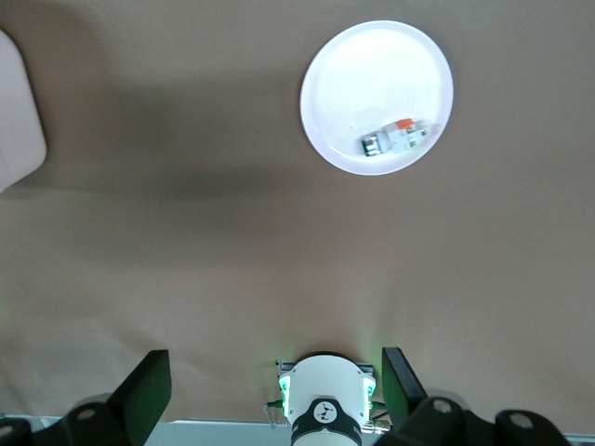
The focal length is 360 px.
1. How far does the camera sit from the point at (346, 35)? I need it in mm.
Approximately 415 mm
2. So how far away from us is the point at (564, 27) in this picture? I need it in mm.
Approximately 402 mm
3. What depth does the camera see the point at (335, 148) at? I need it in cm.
Approximately 48.3 cm
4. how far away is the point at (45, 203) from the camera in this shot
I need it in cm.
Approximately 56.7 cm
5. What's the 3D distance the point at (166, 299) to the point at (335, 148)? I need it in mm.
Approximately 407 mm
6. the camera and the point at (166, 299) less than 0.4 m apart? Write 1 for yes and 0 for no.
0
